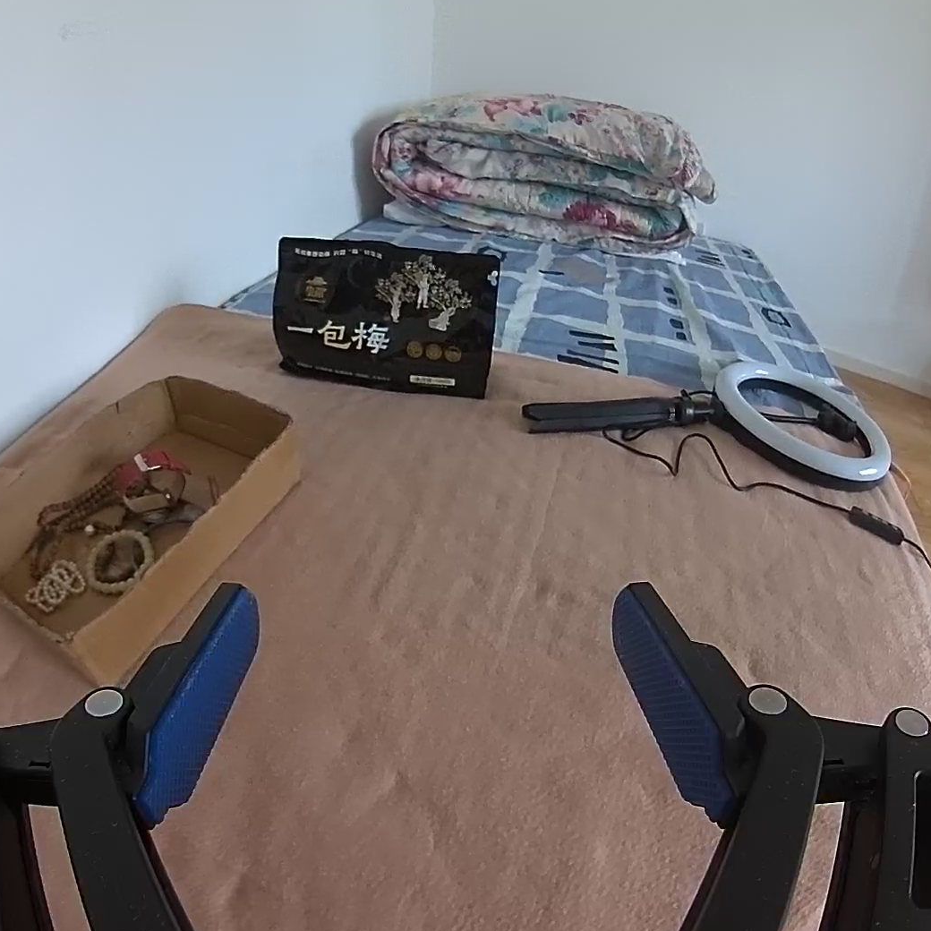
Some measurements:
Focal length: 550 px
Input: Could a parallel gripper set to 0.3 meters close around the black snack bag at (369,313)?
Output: yes
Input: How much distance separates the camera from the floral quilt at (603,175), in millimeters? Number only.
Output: 1008
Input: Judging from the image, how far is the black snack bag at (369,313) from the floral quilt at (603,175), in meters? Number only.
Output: 0.747
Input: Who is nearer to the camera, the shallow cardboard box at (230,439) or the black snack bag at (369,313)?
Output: shallow cardboard box
